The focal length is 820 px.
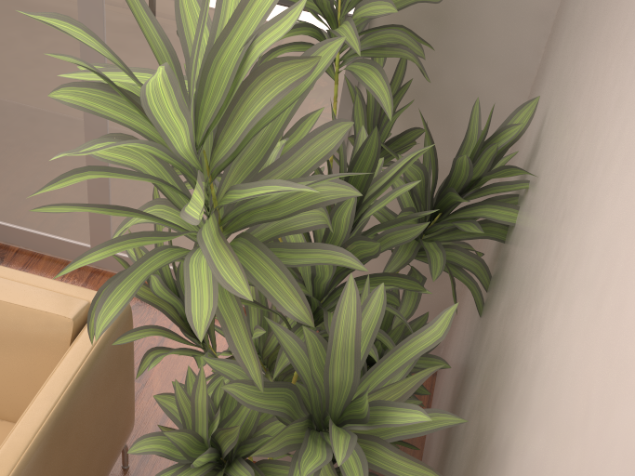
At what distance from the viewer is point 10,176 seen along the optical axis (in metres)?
3.69

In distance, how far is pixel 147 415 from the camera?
319 cm

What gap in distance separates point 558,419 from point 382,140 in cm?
163

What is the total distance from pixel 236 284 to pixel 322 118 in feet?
6.29

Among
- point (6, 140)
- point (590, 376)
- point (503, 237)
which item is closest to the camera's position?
point (590, 376)

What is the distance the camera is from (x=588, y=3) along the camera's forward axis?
2123 millimetres

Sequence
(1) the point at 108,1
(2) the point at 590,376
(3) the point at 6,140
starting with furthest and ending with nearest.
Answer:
(3) the point at 6,140, (1) the point at 108,1, (2) the point at 590,376

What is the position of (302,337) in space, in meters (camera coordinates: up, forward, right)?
(-0.25, 2.05, -0.04)

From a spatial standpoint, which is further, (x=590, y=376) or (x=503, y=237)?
(x=503, y=237)

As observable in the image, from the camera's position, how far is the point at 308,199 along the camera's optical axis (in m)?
1.60

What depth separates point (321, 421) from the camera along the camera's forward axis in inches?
63.3

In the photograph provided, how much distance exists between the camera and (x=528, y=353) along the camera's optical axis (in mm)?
1587

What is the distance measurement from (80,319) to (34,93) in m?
1.36

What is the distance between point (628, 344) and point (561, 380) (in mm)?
297

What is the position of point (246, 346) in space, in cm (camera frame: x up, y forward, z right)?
(-20, 154, -13)

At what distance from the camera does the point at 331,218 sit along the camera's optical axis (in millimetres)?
1991

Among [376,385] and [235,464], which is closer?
[376,385]

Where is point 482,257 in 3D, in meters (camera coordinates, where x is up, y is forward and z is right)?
(-0.07, 3.01, 0.61)

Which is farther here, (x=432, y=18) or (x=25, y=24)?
(x=25, y=24)

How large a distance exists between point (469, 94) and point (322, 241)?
3.92 ft

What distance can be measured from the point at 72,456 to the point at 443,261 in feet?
3.95

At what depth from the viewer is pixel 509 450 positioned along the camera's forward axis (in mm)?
1504

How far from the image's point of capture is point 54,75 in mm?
3359
